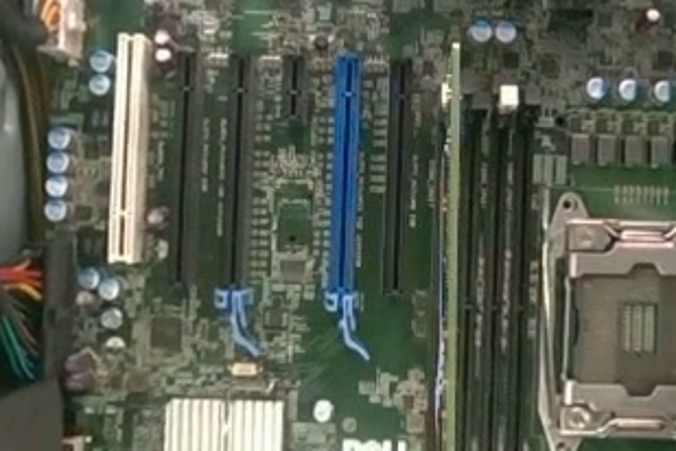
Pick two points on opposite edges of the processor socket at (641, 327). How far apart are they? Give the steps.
Actual span ~ 8.3 cm
Opposite edges: (640, 435), (643, 221)
Apparent span = sqrt((643 - 640)**2 + (435 - 221)**2) = 214 px
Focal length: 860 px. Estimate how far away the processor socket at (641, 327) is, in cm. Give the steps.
Distance = focal length * actual span / apparent span = 860 * 8.3 / 214 = 33.4 cm
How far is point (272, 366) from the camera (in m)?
0.336
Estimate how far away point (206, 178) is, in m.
0.337
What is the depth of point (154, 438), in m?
0.334
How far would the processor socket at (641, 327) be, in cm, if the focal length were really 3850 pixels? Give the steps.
Distance = focal length * actual span / apparent span = 3850 * 8.3 / 214 = 149.3 cm
